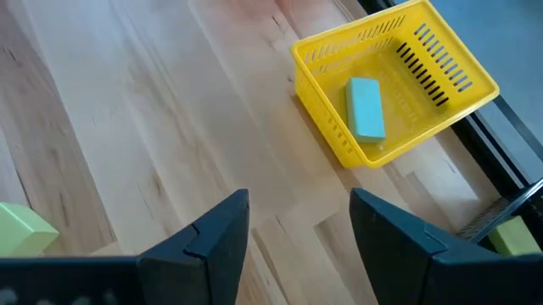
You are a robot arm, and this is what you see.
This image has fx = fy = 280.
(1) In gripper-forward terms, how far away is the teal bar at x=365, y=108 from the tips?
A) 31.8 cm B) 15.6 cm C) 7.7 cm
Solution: B
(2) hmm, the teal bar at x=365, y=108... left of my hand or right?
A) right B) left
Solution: A
